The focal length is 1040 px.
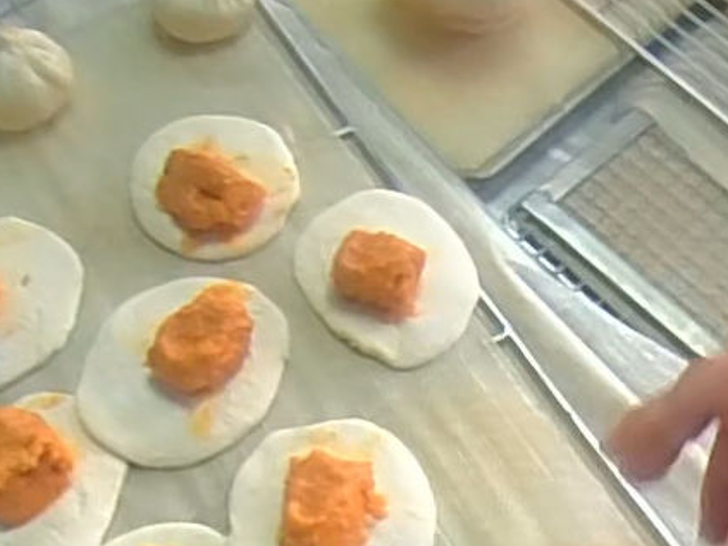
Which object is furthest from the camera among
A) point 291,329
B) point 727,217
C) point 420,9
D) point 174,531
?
point 420,9

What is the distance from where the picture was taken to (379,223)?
0.528 meters

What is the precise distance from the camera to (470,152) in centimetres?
60.7

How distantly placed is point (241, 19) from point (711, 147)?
276 mm

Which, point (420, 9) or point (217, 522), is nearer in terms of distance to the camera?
point (217, 522)

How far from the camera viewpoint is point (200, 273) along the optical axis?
51.9cm

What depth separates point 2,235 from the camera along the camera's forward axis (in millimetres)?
525

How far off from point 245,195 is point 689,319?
23.9 cm

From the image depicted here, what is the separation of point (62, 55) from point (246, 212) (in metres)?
0.135

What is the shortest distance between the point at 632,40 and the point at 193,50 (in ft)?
0.869

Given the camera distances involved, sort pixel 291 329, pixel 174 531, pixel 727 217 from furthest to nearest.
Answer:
pixel 727 217
pixel 291 329
pixel 174 531

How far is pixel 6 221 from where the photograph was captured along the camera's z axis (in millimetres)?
529

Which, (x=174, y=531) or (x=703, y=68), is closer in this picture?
(x=174, y=531)

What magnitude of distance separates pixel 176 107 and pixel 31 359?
0.167m

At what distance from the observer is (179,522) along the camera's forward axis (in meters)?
0.458

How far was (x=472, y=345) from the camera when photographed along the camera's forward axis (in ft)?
1.638

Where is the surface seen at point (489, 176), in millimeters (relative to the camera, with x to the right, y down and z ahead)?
(73, -56, 600)

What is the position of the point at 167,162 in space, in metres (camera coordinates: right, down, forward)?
(-0.099, -0.056, 0.528)

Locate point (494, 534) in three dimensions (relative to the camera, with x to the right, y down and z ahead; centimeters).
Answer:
(5.7, 11.3, 44.6)

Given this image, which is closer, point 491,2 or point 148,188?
point 148,188

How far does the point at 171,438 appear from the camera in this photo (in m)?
0.472

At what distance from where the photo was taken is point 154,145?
1.791ft

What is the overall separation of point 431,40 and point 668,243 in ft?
0.623
